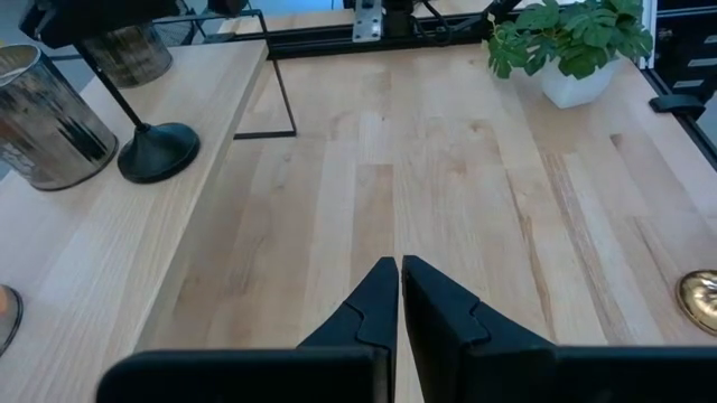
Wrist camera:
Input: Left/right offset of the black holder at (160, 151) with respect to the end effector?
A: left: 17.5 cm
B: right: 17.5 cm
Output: A
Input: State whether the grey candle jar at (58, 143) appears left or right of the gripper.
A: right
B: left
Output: B
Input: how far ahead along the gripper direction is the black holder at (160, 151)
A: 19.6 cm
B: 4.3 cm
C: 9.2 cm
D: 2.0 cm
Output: A
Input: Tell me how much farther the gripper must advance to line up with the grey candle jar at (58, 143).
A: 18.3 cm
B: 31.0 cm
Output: A
